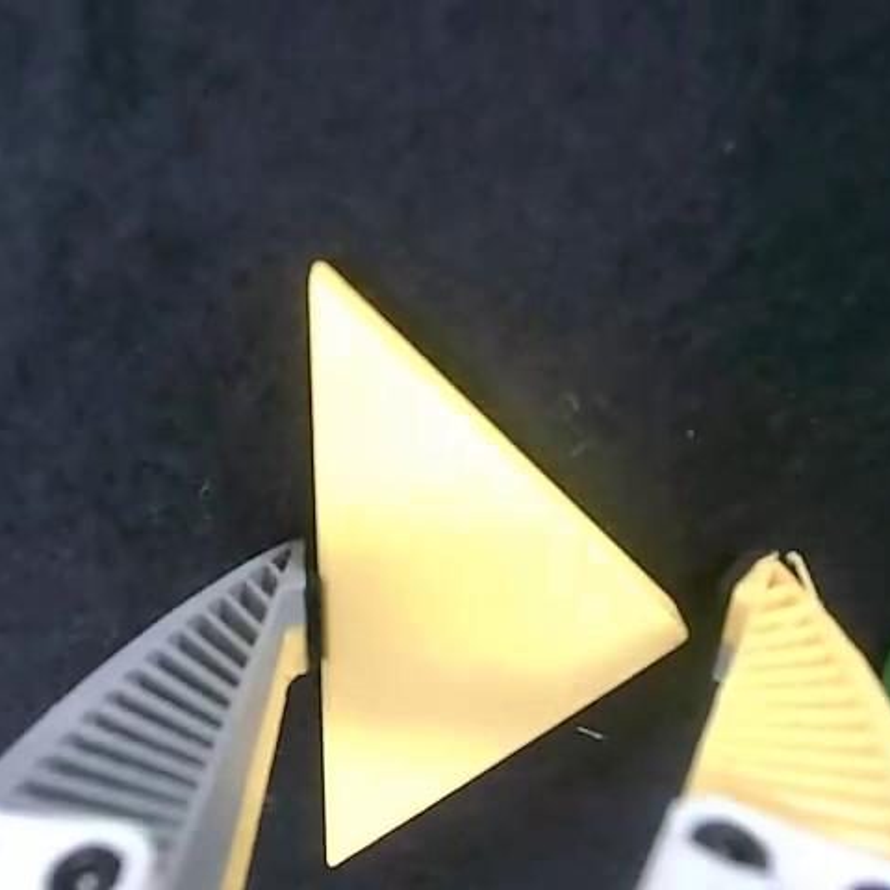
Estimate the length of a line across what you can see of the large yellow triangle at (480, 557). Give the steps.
Physical size ≈ 4.3 cm
Endpoints: (319, 563), (623, 553)
Size in the image = √((623 - 319)² + (563 - 553)²) = 304 px
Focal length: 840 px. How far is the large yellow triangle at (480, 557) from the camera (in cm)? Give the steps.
Distance from the camera = focal length × physical size / size in the image = 840 × 4.3 / 304 = 11.9 cm
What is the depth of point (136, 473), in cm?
11.6
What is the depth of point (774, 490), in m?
0.117
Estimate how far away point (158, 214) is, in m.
0.100
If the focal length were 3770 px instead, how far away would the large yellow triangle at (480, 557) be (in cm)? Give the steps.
Distance from the camera = focal length × physical size / size in the image = 3770 × 4.3 / 304 = 53.3 cm
